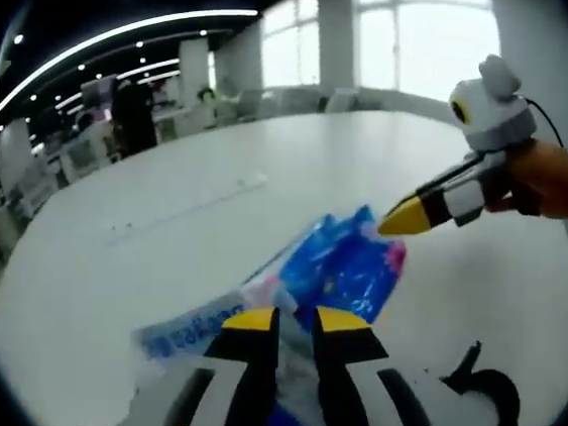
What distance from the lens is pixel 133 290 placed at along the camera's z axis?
0.169m

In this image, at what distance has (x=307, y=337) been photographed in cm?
11.9

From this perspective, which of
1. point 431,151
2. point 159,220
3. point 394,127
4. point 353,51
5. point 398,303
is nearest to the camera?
point 398,303

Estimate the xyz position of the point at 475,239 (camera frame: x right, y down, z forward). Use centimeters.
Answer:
(25.0, 3.4, 19.4)

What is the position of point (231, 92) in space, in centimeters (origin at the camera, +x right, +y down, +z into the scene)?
(-134.4, -302.3, 465.9)

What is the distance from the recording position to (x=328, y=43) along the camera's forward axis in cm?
222.2

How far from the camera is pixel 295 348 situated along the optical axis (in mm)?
119

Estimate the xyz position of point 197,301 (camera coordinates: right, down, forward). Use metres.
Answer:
(-0.076, 0.076, 0.164)

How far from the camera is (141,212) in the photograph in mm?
299

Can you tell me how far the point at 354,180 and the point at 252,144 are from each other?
0.327 meters

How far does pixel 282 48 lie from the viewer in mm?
3011

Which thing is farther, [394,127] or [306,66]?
[306,66]

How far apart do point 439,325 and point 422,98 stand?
2.373m

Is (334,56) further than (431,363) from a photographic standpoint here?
Yes

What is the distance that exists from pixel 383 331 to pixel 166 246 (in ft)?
0.787

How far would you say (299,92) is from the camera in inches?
84.46

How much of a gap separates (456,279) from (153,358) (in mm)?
274

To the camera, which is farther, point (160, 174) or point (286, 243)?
point (160, 174)

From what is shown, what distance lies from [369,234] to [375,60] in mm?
2670

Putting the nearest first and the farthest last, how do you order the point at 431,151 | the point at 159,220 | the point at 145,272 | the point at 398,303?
1. the point at 398,303
2. the point at 145,272
3. the point at 159,220
4. the point at 431,151

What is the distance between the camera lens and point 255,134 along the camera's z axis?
673 mm

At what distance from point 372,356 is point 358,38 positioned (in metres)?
2.988

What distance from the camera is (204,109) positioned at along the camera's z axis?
8.423 feet
